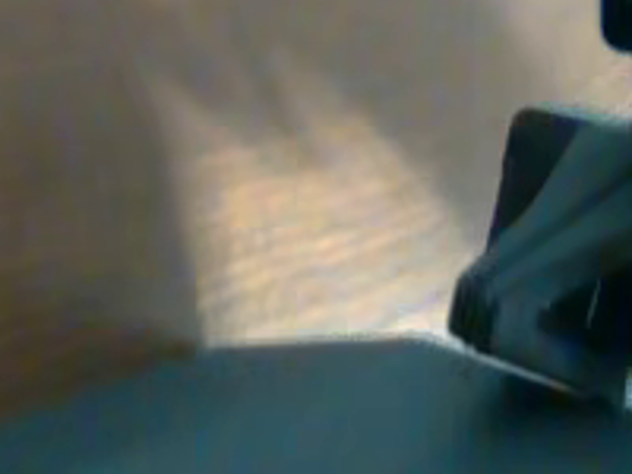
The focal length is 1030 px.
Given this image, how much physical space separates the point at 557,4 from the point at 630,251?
349 mm

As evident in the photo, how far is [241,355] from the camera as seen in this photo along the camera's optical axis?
1.070 ft

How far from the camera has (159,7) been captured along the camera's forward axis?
0.342m

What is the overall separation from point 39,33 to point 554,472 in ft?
0.613

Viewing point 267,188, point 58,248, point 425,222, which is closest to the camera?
point 58,248

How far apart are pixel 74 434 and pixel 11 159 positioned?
0.273 ft

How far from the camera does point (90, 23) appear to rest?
318 millimetres

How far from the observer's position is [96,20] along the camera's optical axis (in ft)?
1.050

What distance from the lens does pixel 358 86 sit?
0.427 meters

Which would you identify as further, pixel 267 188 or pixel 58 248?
pixel 267 188

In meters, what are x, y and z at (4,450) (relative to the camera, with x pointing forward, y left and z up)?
(0.254, 0.080, -0.055)

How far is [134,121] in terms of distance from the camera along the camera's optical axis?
329mm

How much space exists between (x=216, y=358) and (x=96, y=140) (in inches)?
3.12

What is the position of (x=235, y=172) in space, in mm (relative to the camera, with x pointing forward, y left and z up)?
(365, 30, 23)

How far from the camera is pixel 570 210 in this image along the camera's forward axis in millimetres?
255

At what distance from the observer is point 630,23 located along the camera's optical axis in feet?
0.913

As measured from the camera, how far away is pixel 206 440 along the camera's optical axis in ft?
0.809

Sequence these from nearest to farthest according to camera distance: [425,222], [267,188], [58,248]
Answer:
[58,248] < [267,188] < [425,222]

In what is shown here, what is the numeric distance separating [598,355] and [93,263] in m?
0.145

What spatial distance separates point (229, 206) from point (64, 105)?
0.077 meters

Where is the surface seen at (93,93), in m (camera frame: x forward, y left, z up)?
(0.316, 0.070, 0.045)

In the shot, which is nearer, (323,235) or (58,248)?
(58,248)
